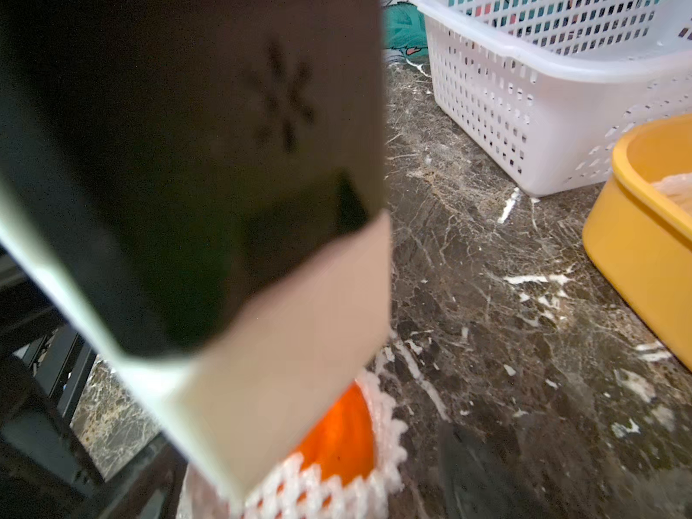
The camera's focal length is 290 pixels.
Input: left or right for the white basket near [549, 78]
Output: Right
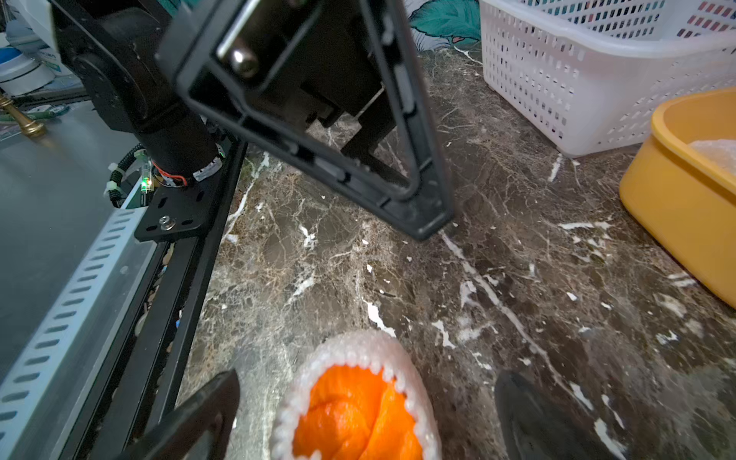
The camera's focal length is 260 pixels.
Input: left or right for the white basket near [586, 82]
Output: Right
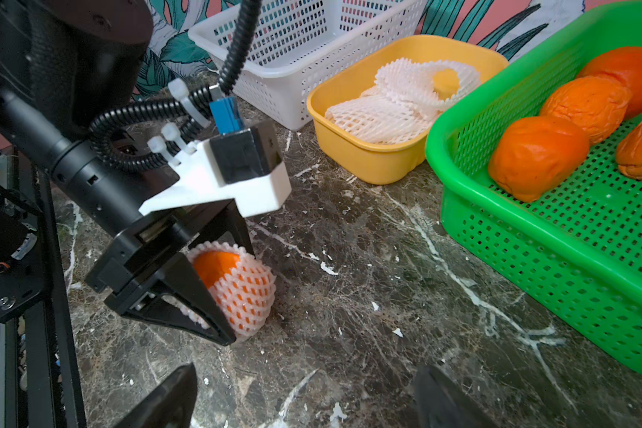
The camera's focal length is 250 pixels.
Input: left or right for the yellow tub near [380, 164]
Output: Right
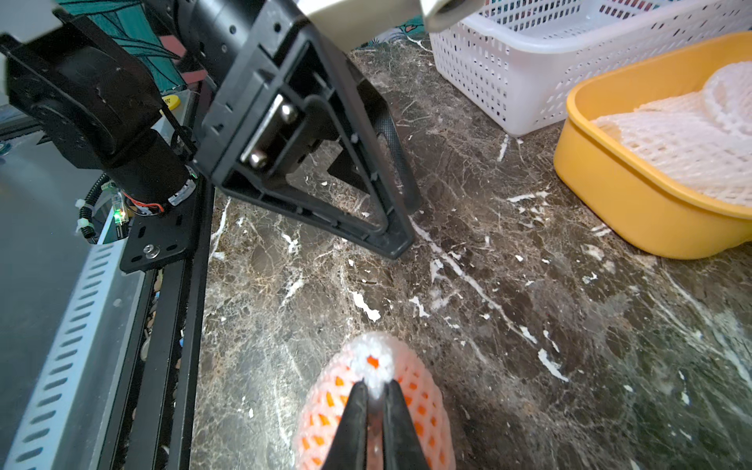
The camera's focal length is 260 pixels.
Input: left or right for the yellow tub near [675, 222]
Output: Right
